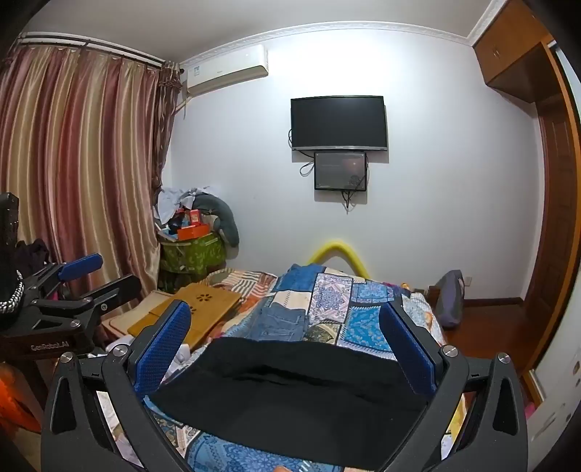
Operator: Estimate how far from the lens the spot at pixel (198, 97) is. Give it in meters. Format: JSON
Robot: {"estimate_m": 1.83}
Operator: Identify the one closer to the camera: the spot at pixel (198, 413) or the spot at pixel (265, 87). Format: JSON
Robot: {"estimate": "spot at pixel (198, 413)"}
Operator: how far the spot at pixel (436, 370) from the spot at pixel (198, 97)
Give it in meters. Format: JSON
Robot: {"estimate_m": 2.51}
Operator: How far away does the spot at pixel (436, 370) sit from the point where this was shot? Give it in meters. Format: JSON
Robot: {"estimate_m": 0.06}
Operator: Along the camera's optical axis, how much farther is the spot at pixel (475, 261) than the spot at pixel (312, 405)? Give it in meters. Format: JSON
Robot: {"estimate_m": 1.03}
